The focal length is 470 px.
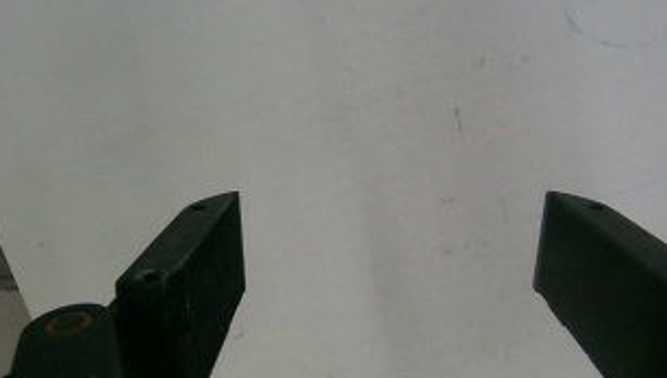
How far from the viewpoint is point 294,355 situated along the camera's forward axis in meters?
0.25

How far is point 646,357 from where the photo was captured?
0.07 m

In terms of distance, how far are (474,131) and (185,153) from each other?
0.14 metres

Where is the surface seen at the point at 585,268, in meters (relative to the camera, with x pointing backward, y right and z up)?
(-0.087, 0.048, -0.015)

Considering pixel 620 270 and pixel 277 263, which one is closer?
pixel 620 270

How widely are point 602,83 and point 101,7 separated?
24.7 centimetres

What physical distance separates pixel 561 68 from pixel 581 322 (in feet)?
0.59

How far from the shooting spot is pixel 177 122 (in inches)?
9.13

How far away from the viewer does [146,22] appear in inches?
8.87

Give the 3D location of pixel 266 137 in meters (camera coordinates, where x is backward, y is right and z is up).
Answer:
(-0.234, -0.033, 0.025)

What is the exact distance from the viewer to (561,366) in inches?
10.05

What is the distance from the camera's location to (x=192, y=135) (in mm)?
233

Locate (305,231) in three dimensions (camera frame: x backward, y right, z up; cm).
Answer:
(-24.1, -1.4, -2.2)

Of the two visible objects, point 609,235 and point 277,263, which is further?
point 277,263

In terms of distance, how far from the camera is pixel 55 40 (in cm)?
22.6

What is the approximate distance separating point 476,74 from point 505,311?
12.6cm

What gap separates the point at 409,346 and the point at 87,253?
173 millimetres

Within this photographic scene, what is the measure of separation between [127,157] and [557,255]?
0.20 m

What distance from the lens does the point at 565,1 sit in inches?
8.99

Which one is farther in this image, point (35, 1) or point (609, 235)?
point (35, 1)

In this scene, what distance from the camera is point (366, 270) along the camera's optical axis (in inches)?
9.62
